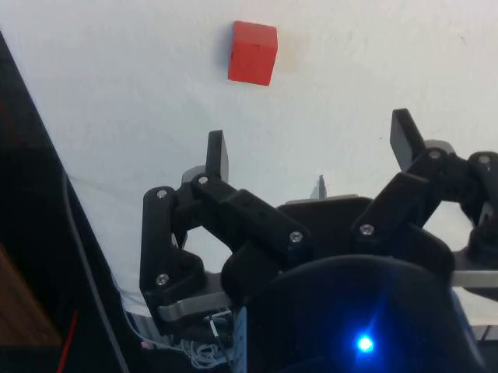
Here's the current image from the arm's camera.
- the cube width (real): 0.051 metres
